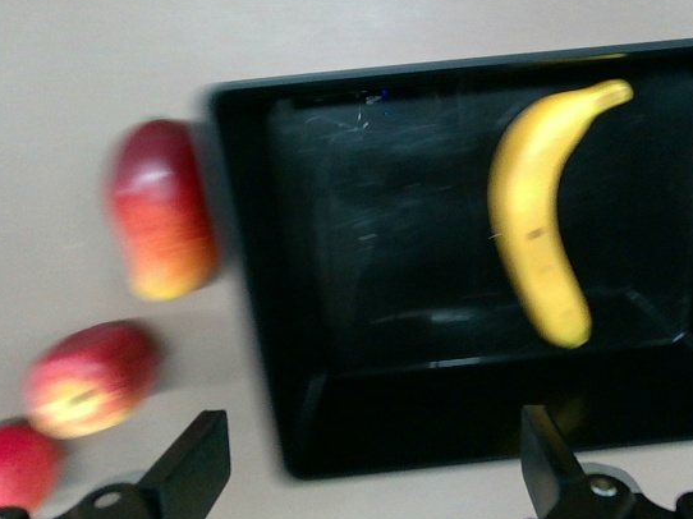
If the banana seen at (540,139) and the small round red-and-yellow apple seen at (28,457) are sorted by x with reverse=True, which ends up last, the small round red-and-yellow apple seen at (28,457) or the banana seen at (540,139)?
the small round red-and-yellow apple

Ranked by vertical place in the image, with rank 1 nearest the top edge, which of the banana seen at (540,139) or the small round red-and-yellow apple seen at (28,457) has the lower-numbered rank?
the banana

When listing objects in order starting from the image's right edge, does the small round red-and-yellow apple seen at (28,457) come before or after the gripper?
after

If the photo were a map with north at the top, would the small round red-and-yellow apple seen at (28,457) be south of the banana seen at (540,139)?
yes

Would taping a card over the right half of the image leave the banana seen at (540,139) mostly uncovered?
no

